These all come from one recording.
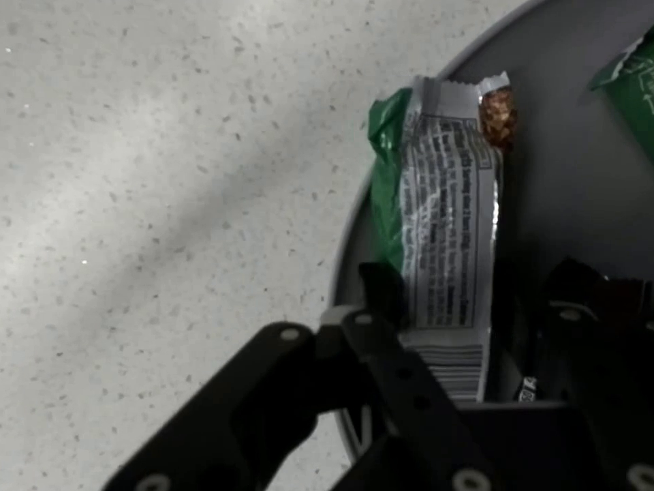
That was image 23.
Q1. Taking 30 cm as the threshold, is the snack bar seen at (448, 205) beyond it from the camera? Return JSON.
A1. {"estimate": false}

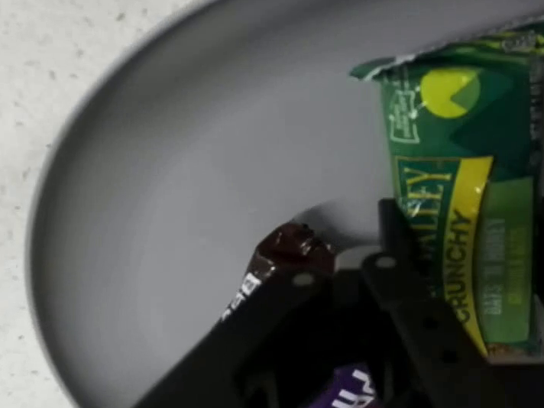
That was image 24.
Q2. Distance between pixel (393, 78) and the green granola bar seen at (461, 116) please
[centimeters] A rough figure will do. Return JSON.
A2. {"estimate_cm": 2}

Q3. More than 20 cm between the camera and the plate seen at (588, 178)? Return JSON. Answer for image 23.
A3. {"estimate": false}

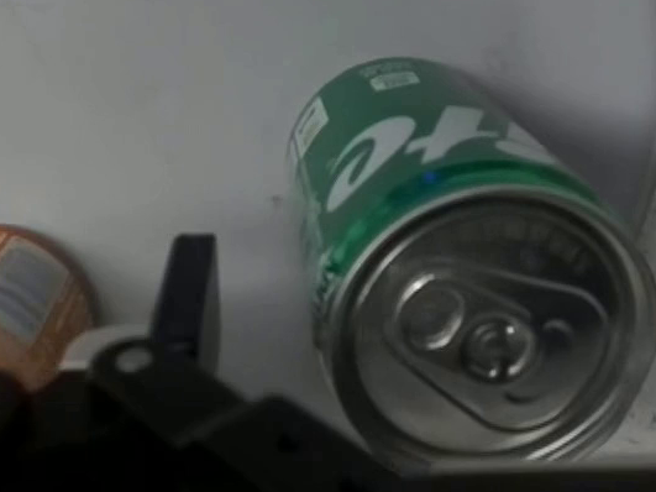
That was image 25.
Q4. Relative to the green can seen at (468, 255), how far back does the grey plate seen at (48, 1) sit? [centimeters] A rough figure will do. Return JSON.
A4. {"estimate_cm": 7}

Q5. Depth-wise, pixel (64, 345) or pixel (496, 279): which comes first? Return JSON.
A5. {"estimate": "pixel (496, 279)"}

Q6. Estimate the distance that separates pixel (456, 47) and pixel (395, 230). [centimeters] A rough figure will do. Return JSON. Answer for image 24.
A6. {"estimate_cm": 5}

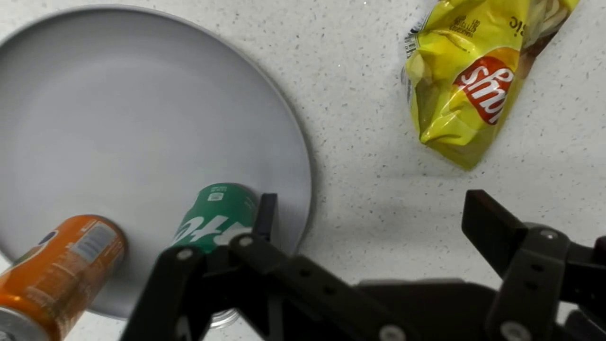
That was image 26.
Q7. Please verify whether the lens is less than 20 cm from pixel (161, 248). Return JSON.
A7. {"estimate": false}

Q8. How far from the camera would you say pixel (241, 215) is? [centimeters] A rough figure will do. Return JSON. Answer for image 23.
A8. {"estimate_cm": 18}

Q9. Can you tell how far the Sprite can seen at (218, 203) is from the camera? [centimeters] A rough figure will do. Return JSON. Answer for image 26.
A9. {"estimate_cm": 25}

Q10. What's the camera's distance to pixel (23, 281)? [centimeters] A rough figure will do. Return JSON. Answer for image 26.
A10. {"estimate_cm": 21}

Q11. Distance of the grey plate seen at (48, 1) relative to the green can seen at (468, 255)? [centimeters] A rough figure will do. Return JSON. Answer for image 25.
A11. {"estimate_cm": 13}

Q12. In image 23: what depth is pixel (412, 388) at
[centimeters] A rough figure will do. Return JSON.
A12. {"estimate_cm": 9}

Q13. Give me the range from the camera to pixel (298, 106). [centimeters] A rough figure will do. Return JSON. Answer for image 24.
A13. {"estimate_cm": 18}

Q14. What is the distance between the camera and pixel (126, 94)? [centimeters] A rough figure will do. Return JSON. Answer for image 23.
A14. {"estimate_cm": 18}

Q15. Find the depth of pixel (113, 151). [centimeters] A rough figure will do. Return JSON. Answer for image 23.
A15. {"estimate_cm": 18}

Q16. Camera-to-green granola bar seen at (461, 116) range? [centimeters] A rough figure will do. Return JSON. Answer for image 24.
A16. {"estimate_cm": 13}

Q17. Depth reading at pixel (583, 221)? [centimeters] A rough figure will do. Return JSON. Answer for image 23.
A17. {"estimate_cm": 18}

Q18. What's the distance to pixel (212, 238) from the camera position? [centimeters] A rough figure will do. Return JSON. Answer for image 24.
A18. {"estimate_cm": 21}

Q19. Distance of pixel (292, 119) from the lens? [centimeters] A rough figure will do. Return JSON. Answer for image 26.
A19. {"estimate_cm": 26}

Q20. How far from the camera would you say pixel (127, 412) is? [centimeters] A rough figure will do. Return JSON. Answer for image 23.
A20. {"estimate_cm": 20}

